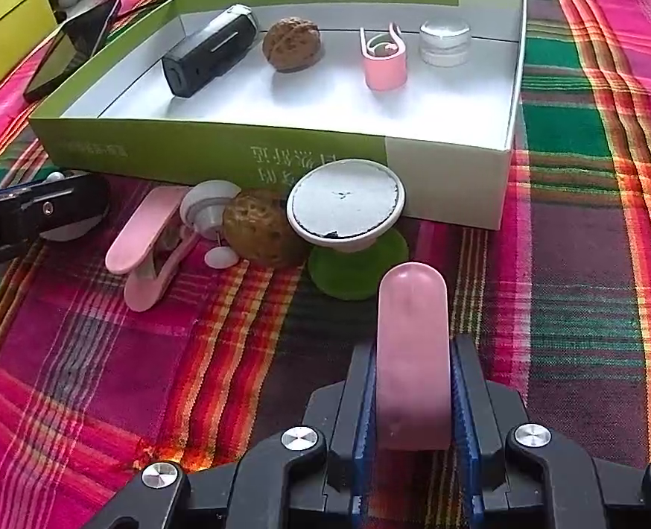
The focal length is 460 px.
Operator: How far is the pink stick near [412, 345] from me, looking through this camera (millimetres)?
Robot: 108 millimetres
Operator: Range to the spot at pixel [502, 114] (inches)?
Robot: 7.2 inches
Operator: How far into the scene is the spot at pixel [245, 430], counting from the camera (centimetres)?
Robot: 12.6 centimetres
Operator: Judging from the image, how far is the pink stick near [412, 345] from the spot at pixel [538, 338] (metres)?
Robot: 0.044 metres
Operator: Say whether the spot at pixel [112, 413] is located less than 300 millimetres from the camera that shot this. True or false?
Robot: True
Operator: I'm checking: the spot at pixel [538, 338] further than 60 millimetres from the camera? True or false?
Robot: True
